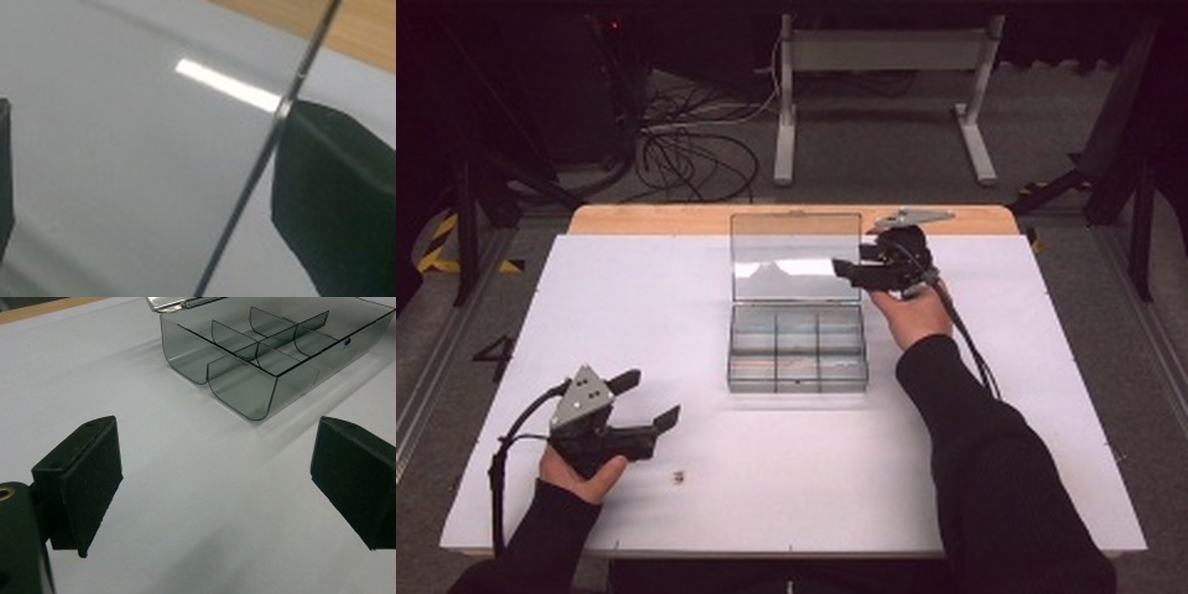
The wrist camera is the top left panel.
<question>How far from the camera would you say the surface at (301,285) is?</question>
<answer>around 19.1 cm</answer>
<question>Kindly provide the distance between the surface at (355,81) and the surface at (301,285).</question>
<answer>around 9.3 cm</answer>
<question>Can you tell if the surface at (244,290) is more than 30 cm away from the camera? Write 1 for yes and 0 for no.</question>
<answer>0</answer>
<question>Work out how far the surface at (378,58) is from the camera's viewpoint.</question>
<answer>around 28.0 cm</answer>
